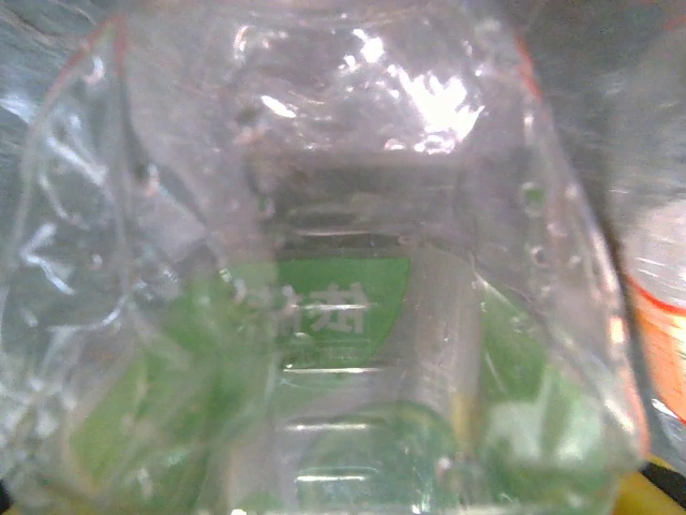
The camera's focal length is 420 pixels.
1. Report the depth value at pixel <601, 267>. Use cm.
Roughly 11.5 cm.
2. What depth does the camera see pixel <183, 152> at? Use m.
Estimated at 0.097 m.
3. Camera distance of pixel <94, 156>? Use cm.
It's about 9.6 cm away.
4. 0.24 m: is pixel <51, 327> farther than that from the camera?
No
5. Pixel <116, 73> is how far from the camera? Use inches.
The camera is 3.6 in from pixel <116, 73>.
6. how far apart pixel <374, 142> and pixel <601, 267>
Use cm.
Just about 7.3 cm.
